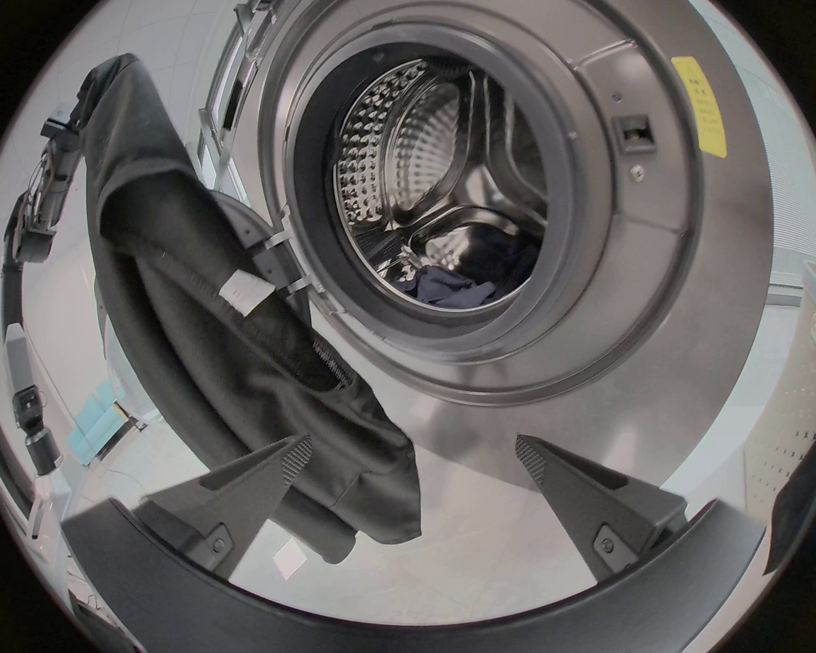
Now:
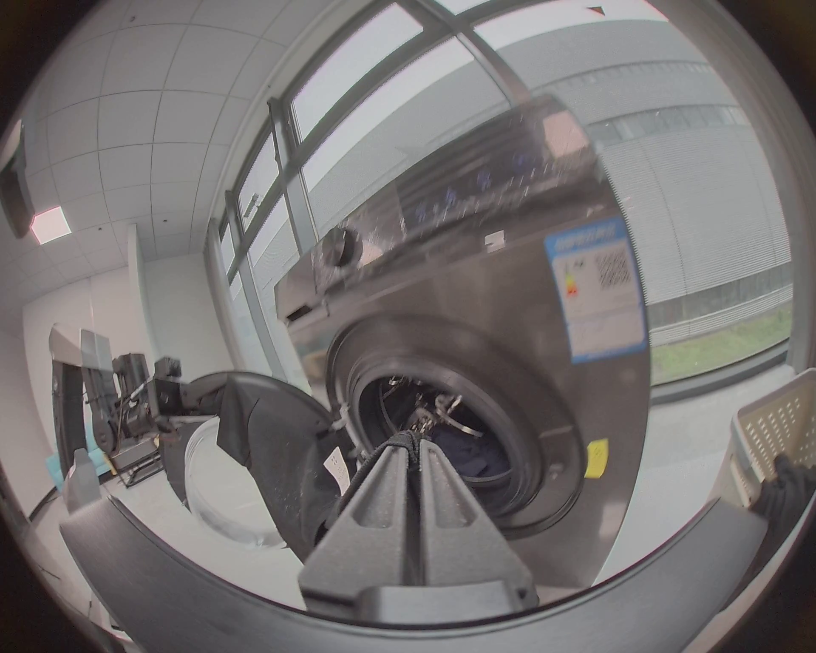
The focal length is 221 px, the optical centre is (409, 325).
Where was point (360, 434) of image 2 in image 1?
[306, 244]
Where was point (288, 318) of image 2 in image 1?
[228, 125]
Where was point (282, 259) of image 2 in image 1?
hidden
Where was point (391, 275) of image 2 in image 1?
out of view
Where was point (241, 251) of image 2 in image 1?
[222, 165]
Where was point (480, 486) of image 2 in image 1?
[487, 309]
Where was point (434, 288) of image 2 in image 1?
out of view
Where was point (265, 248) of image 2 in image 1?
hidden
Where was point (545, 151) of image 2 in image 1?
out of view
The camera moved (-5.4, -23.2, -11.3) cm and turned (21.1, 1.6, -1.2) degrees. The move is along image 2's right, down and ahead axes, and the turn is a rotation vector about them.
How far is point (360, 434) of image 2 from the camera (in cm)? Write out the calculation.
Same point in image 1: (306, 244)
Lens distortion: too large to triangulate
Depth by eye ≈ 41.9 cm
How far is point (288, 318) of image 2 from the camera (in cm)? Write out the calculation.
Same point in image 1: (228, 125)
Lens distortion: too large to triangulate
Depth by eye ≈ 43.6 cm
